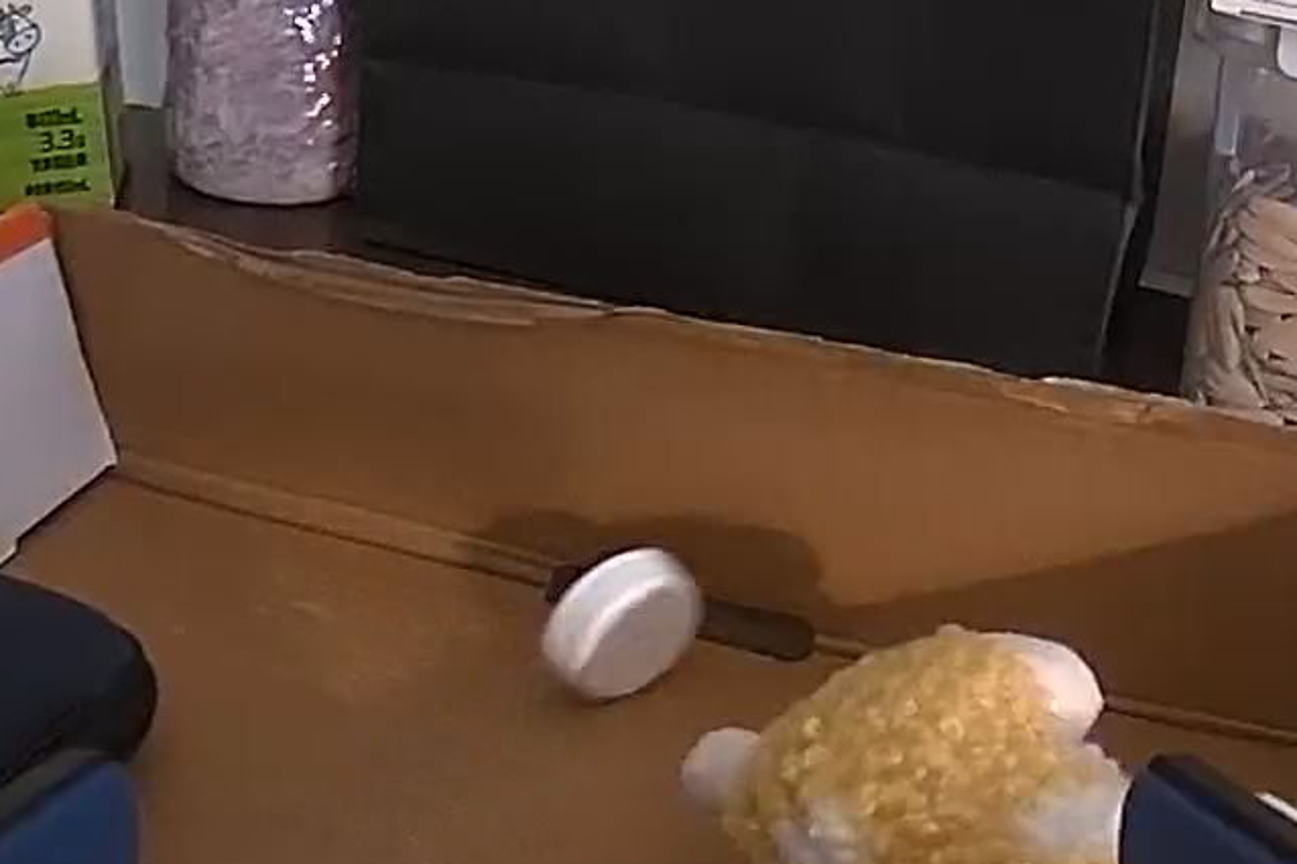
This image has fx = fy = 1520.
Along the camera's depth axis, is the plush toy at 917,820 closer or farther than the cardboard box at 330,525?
Closer

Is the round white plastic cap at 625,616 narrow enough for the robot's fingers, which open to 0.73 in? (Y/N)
N

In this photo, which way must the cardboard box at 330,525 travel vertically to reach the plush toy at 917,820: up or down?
Down

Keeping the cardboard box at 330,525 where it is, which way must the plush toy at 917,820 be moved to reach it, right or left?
Left

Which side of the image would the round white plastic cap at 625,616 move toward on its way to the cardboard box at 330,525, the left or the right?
Left

